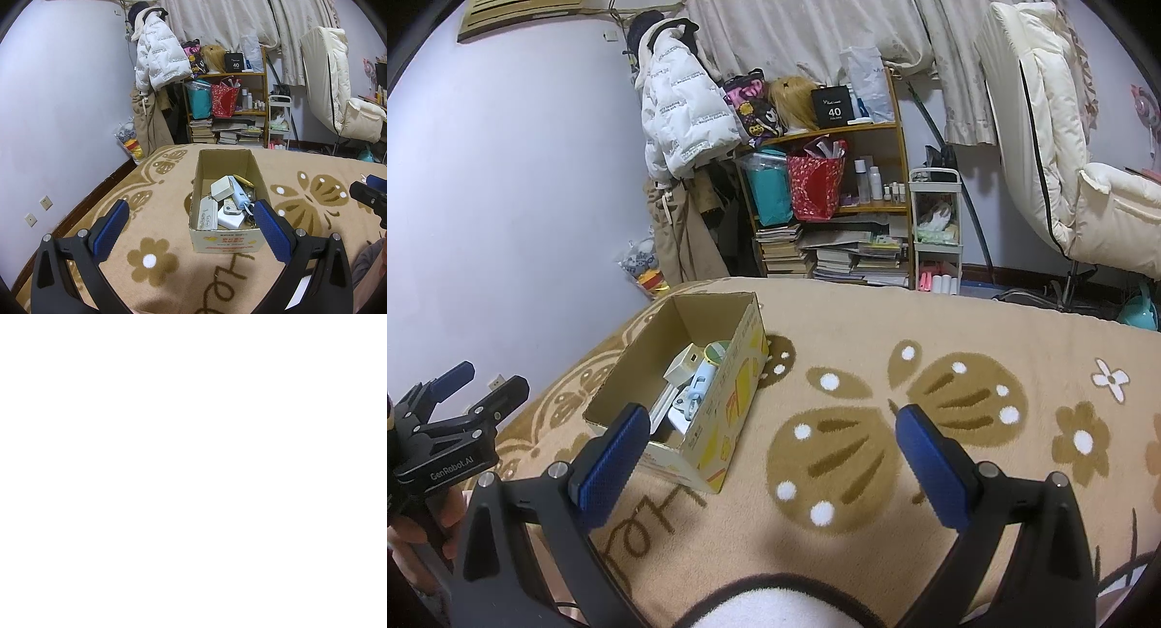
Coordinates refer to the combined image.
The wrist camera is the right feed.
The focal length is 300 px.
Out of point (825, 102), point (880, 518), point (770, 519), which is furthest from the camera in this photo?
point (825, 102)

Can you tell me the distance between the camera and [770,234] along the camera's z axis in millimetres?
1255

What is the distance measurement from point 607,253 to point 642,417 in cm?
144.1

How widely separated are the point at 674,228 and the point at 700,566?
1.272 metres

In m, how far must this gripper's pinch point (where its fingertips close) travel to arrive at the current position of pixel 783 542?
0.203

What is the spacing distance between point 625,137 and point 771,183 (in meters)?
0.888

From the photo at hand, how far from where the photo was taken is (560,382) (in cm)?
53.7

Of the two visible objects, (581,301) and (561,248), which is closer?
(561,248)

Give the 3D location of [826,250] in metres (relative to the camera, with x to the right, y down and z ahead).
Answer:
(0.237, -0.303, 1.238)

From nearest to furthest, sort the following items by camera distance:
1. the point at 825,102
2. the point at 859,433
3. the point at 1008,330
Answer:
the point at 859,433 → the point at 1008,330 → the point at 825,102

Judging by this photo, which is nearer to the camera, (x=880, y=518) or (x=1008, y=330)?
(x=880, y=518)

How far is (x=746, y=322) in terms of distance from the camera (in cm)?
37.2

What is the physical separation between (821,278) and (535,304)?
1.302 metres

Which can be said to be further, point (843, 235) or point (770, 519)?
point (843, 235)

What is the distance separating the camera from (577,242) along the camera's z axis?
1132mm

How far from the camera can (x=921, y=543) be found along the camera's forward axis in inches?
7.52

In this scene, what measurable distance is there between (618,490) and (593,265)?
1.432 m

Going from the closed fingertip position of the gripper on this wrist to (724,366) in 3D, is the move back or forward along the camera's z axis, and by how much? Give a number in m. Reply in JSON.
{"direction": "forward", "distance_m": 0.178}

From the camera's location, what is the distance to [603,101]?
1.045 meters

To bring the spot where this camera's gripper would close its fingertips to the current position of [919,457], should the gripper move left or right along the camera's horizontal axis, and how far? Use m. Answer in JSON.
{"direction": "right", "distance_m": 0.049}

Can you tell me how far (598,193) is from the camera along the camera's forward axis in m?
1.173

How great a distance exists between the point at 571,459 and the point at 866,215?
1213 mm

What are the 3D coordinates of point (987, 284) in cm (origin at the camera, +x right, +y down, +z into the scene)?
(103.8, -17.7, 116.2)

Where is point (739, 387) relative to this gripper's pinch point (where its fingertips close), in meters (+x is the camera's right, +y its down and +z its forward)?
(-0.039, 0.044, 0.224)

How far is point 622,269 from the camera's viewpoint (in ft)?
4.266

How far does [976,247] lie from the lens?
3.689 feet

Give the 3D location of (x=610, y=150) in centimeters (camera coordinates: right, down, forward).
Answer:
(-81.5, -86.5, 117.0)
